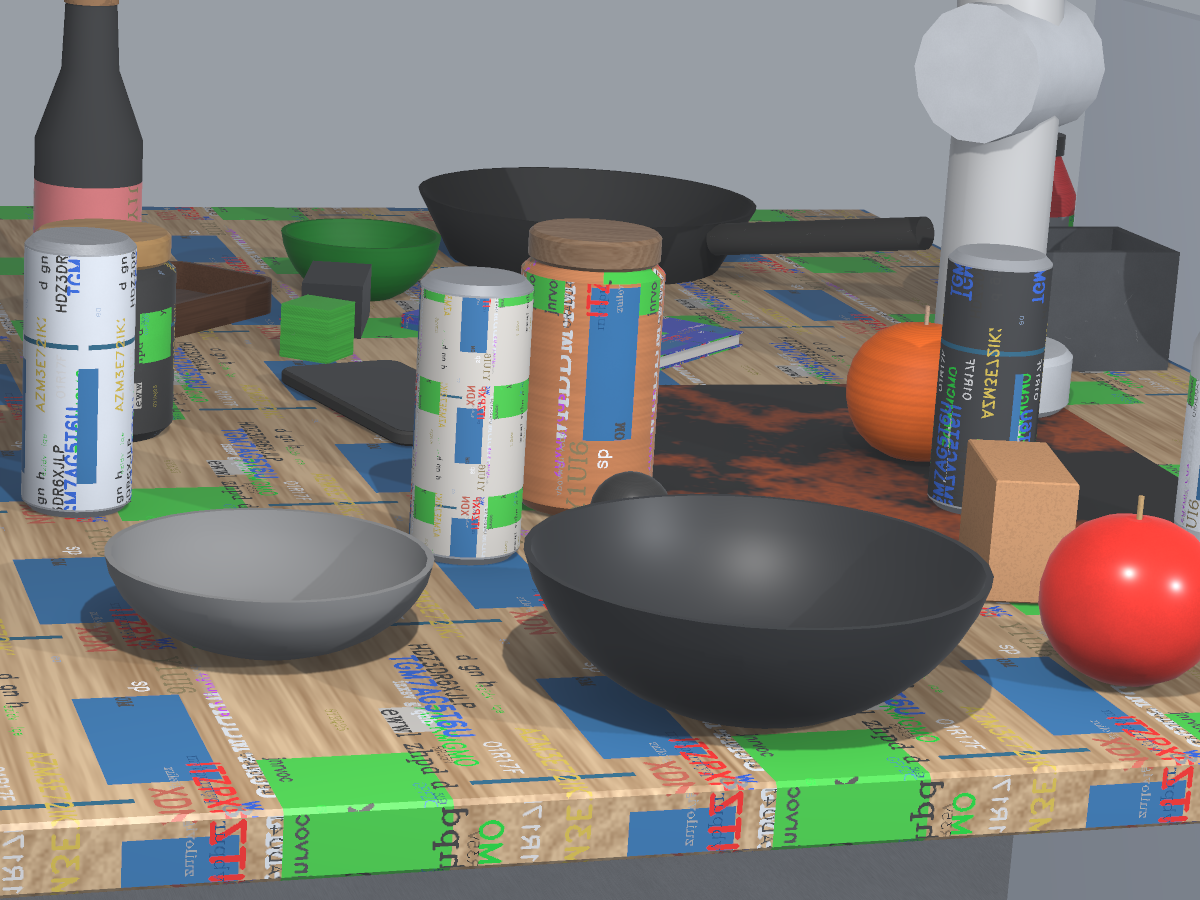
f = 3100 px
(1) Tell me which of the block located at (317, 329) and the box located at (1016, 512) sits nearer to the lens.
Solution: box
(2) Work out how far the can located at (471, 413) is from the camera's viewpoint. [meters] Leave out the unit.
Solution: 1.4
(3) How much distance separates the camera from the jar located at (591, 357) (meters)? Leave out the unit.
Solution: 1.5
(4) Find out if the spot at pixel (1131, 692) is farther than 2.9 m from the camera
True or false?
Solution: False
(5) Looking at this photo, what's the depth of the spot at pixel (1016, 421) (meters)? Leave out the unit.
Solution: 1.6
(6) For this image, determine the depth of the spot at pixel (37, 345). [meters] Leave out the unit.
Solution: 1.5
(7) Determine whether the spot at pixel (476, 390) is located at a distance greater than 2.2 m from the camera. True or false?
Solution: False
